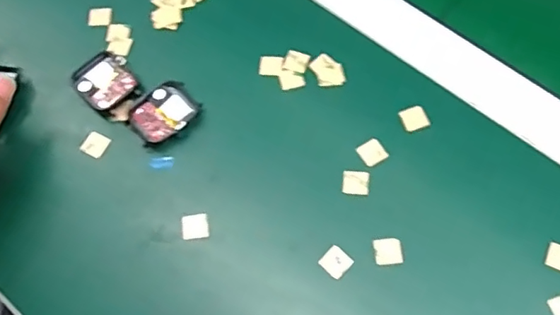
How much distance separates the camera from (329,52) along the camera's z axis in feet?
1.318

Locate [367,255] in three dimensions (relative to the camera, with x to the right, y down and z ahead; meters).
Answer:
(0.055, 0.062, 0.347)

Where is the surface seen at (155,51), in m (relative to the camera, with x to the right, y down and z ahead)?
(-0.090, -0.078, 0.402)

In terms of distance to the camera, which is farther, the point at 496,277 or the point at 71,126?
the point at 71,126

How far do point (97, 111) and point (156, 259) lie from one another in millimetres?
114

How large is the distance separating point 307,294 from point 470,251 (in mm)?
105

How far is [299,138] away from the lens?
377mm

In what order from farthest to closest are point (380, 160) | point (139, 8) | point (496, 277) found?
point (139, 8), point (380, 160), point (496, 277)

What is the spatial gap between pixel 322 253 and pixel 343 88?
11.9 centimetres

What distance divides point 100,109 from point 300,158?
0.143 m

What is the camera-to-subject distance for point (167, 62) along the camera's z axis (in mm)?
397

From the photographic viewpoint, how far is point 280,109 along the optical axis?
0.386 m

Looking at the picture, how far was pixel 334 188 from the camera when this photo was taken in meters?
0.363

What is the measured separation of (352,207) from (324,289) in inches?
2.19

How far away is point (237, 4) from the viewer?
0.418m

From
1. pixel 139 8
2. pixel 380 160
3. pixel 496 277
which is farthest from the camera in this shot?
pixel 139 8

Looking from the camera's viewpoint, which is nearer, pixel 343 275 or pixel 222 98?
pixel 343 275

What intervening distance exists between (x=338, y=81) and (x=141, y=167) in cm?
15.0

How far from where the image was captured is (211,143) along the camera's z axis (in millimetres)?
377

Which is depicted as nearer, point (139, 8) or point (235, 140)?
point (235, 140)

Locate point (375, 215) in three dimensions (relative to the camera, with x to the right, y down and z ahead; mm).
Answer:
(62, 37, 356)

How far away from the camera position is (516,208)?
0.354 meters

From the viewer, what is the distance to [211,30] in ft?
1.352
